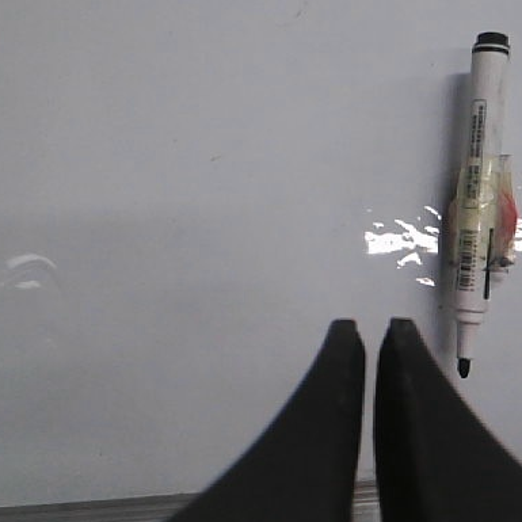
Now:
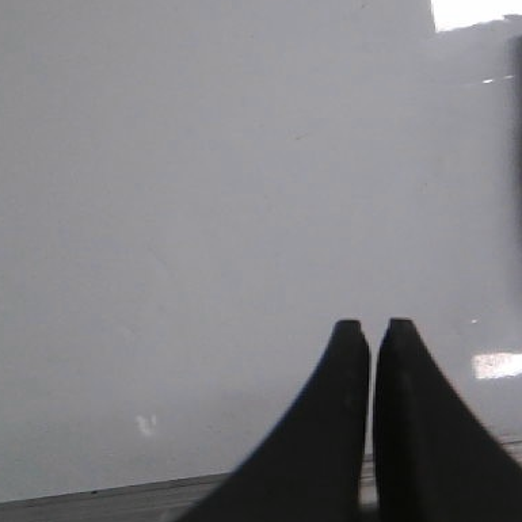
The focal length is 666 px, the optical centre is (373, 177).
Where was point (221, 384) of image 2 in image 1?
[113, 415]
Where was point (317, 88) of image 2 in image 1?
[239, 106]
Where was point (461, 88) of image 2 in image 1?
[391, 126]
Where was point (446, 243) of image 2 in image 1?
[356, 289]
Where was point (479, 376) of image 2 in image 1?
hidden
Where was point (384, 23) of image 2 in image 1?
[318, 39]
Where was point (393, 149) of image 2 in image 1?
[314, 185]
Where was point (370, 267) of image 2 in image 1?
[277, 308]
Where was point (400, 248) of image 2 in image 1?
[309, 291]
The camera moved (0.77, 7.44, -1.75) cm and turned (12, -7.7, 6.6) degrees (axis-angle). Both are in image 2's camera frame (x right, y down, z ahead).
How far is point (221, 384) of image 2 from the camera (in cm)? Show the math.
In image 1: (113, 415)
Lens distortion: small
Without the rotation = (113, 415) rotated by (-12, 7.7, -6.6) degrees = (228, 600)
Parallax in y = 600 - 384 = 216 px
Pixels from centre = 600 - 177 = 423 px
Depth = (focal length * move down - pixels from centre * move ahead) / parallax = (666 * 7.44 - 423 * (-1.75)) / 216 = (4955.04 - (-740.25)) / 216 = 5695.29 / 216 = 26.4 cm
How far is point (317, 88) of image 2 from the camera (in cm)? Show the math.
In image 1: (239, 106)
Lens distortion: small
Without the rotation = (239, 106) rotated by (-12, 7.7, -6.6) degrees = (331, 256)
Parallax in y = 256 - 88 = 168 px
Pixels from centre = 256 - 177 = 79 px
Depth = (focal length * move down - pixels from centre * move ahead) / parallax = (666 * 7.44 - 79 * (-1.75)) / 168 = (4955.04 - (-138.25)) / 168 = 5093.29 / 168 = 30.3 cm
